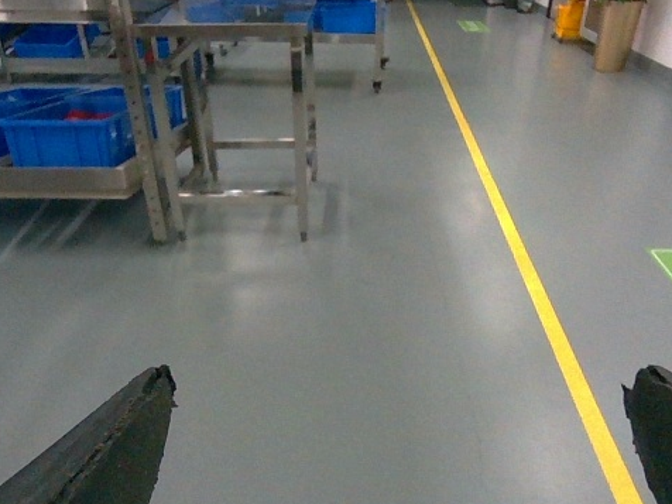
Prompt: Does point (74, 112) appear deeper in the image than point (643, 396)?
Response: Yes.

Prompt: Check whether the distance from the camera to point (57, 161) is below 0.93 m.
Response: No.

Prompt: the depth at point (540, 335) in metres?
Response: Approximately 1.66 m.

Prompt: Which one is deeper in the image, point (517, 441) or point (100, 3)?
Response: That would be point (100, 3).

